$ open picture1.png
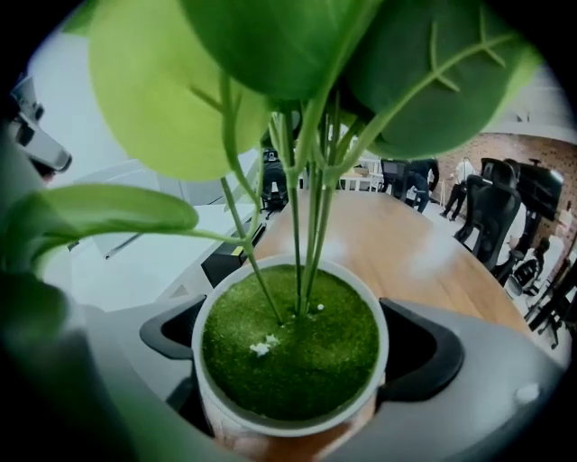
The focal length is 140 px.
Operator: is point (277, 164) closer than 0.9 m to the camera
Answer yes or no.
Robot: No
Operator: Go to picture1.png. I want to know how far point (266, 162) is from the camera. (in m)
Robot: 2.11 m
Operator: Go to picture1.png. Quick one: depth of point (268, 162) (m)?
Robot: 2.12 m
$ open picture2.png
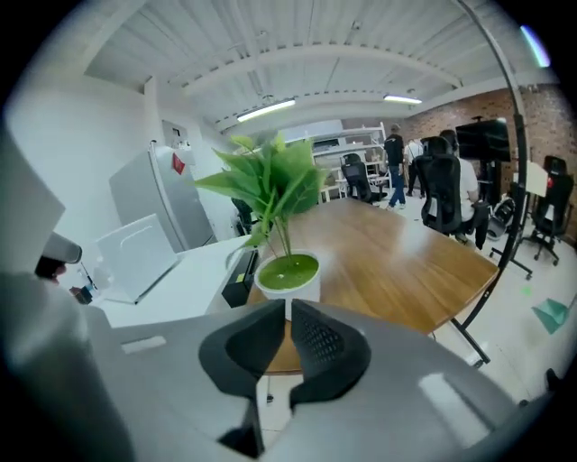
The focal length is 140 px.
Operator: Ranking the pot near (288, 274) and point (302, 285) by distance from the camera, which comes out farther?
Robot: The pot near (288, 274)
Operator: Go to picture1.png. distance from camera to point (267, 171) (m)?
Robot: 2.21 m
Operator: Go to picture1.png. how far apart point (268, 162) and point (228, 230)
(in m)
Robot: 2.09 m
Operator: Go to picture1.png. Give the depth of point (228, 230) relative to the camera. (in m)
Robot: 0.35 m
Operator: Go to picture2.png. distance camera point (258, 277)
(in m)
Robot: 0.21 m
